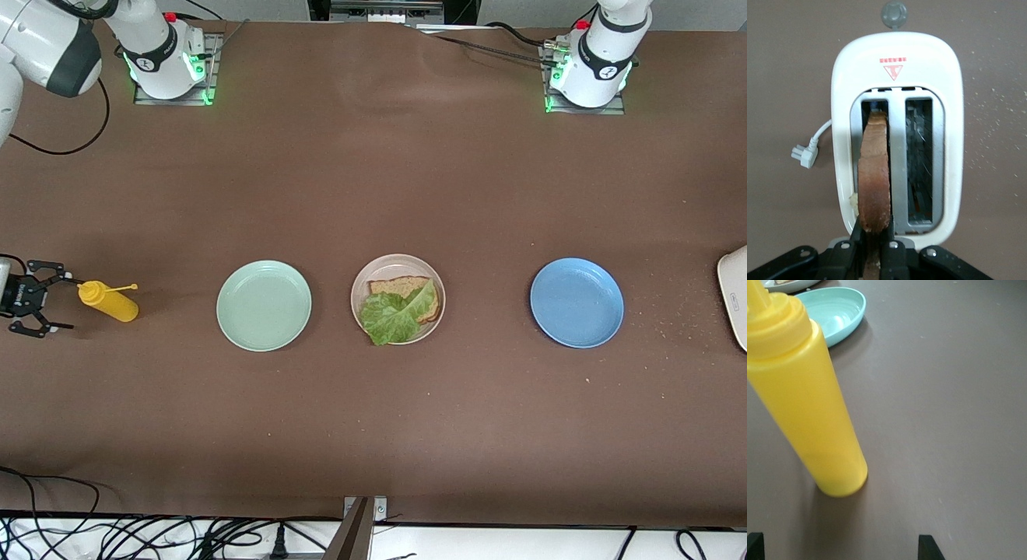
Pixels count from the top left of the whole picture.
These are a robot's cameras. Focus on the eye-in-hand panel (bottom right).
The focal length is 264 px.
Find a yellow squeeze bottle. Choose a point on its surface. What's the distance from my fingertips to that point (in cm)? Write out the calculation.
Where the fingertips would meet: pixel (843, 539), depth: about 16.4 cm
Yellow squeeze bottle: pixel (802, 408), depth: about 14.2 cm
Forward = object depth - fingertip depth = 14.2 - 16.4 = -2.2 cm
Right of the fingertips: about -2.1 cm
Down from the fingertips: about -7.9 cm
Total distance = sqrt(forward^2 + right^2 + down^2) = sqrt((-2.2)^2 + (-2.1)^2 + (-7.9)^2) = 8.5 cm
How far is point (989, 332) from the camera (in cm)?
32.9
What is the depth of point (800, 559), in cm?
19.7
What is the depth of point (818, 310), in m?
0.462
